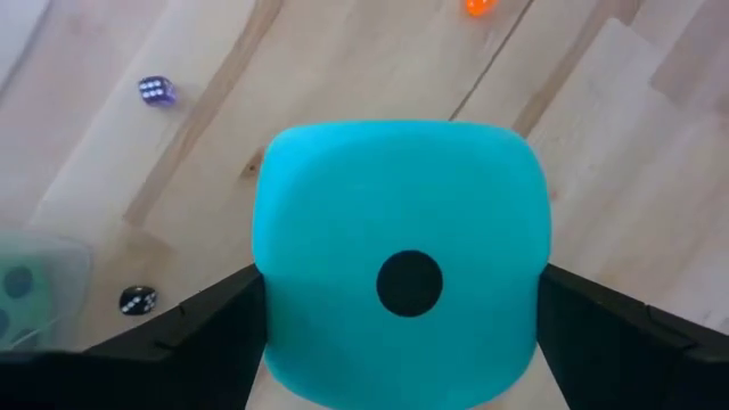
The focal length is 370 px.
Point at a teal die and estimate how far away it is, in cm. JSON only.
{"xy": [401, 218], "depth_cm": 9.2}
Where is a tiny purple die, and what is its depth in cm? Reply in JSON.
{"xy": [155, 85], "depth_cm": 19.9}
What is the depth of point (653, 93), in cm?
22.8
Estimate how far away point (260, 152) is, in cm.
21.8
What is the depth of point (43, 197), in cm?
21.2
